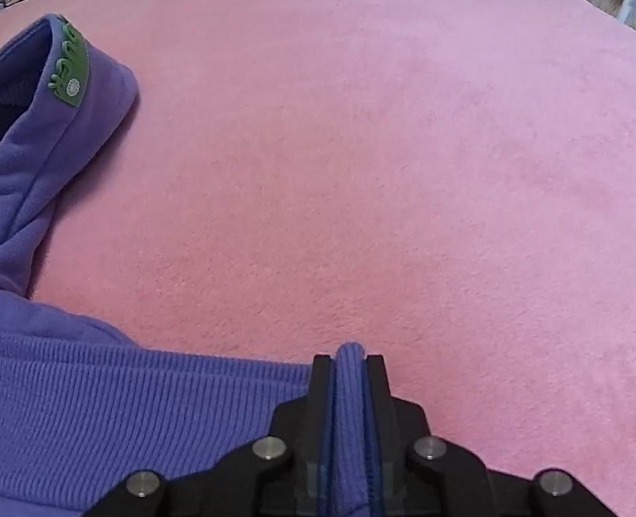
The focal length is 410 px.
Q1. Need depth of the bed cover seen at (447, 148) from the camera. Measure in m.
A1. 0.179 metres.

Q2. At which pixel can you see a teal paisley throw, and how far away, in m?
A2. Teal paisley throw not found.

